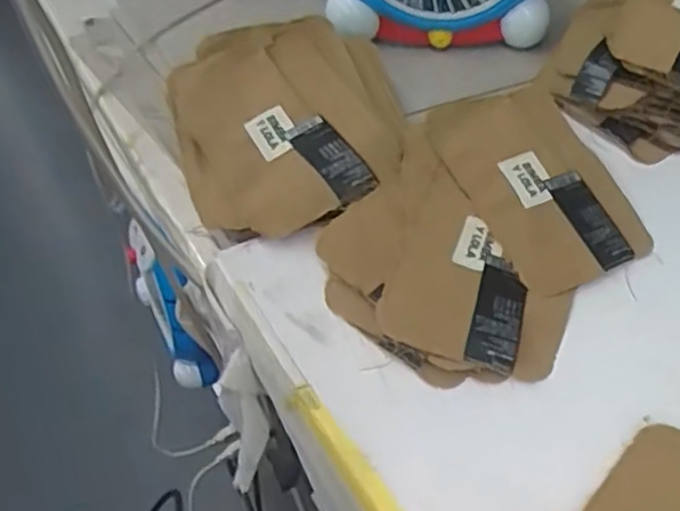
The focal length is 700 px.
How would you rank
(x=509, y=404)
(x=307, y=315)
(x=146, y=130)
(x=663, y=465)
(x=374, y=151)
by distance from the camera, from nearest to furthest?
(x=663, y=465) < (x=509, y=404) < (x=307, y=315) < (x=374, y=151) < (x=146, y=130)

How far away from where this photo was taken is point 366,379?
474 millimetres

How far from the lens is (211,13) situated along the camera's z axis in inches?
30.86

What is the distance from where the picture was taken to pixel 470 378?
45.6 cm

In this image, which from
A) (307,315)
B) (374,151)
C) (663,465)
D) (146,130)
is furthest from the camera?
(146,130)

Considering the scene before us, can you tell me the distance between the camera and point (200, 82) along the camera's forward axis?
649mm

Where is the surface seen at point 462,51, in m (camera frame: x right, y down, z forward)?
(0.132, -0.215, 0.737)

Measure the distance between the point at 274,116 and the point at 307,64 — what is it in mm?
59

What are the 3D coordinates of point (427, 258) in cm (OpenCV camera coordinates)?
(6.4, 0.2, 50.0)

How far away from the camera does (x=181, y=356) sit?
3.236 feet

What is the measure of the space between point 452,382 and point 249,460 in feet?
0.72

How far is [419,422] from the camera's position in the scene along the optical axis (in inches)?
17.88

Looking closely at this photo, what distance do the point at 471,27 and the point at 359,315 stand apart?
1.229ft

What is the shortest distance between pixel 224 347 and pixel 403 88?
0.36 meters

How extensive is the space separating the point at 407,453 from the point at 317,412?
0.06 meters

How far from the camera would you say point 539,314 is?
0.48 metres

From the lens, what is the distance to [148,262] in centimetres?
94.7

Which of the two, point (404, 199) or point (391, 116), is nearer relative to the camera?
point (404, 199)

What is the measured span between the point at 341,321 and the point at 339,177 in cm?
11.9

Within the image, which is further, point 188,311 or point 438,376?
point 188,311

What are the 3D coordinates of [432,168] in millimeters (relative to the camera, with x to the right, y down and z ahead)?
(76, -70, 562)

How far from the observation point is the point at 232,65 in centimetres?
65.1

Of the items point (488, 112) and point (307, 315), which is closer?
point (307, 315)
